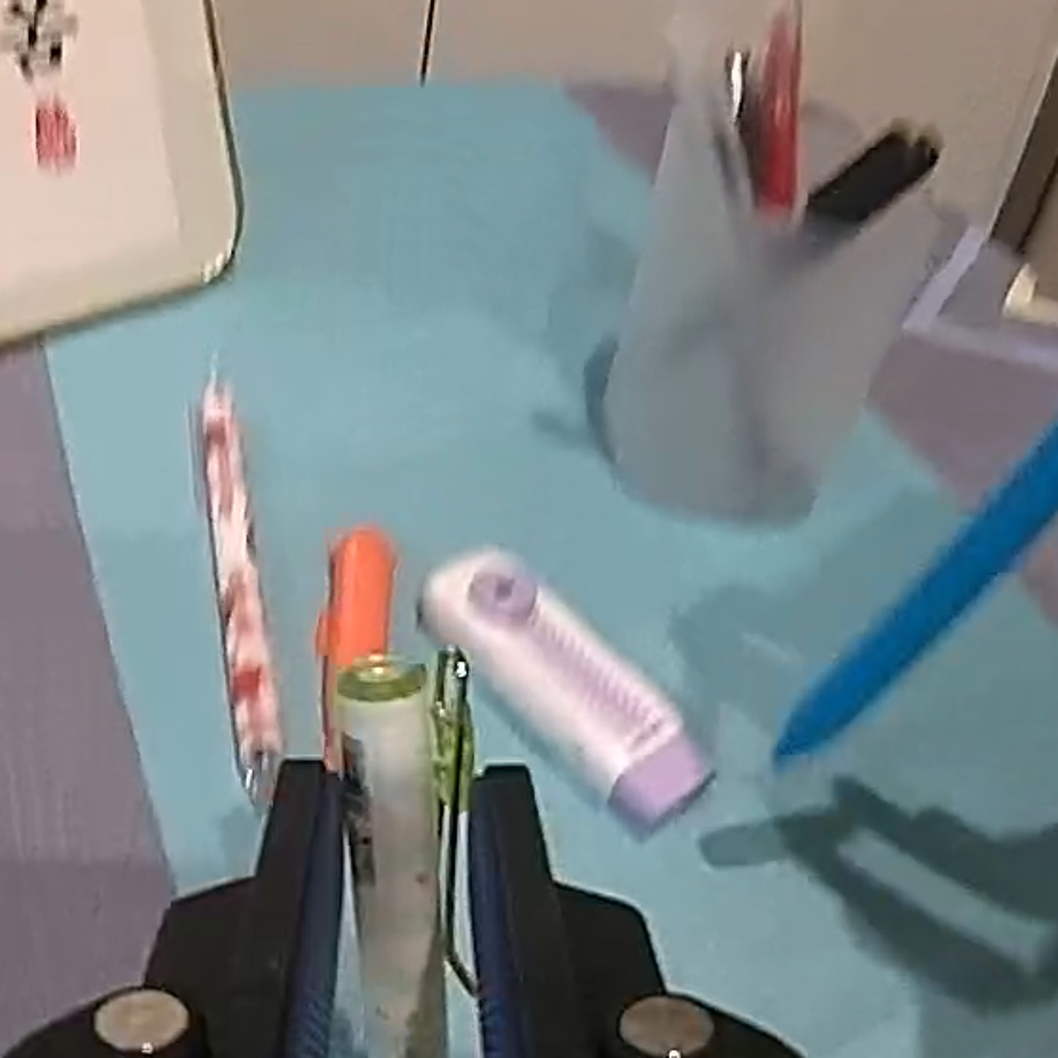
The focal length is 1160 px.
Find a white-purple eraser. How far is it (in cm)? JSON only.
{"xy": [565, 681], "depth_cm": 24.9}
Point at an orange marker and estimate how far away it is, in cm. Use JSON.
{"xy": [355, 596], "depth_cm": 26.6}
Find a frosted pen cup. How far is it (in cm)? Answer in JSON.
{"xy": [744, 332], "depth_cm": 27.9}
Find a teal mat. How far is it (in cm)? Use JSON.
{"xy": [490, 255], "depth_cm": 40.6}
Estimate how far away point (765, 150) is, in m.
0.295
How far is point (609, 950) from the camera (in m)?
0.091
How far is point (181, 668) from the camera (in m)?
0.258
